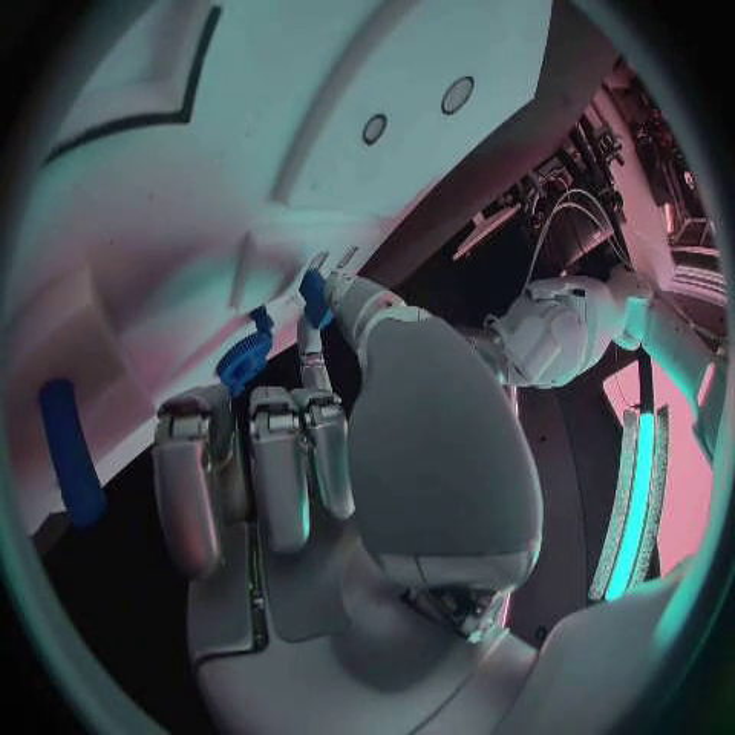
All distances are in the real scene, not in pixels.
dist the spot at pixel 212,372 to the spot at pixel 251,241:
13.6 centimetres.
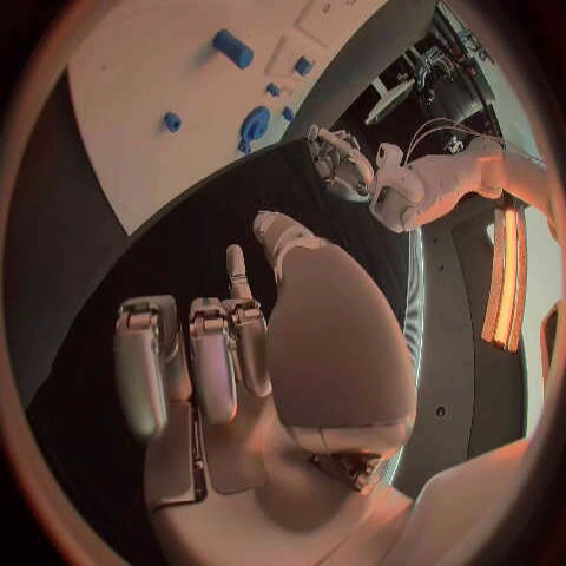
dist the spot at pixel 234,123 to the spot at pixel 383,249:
155.4 centimetres.
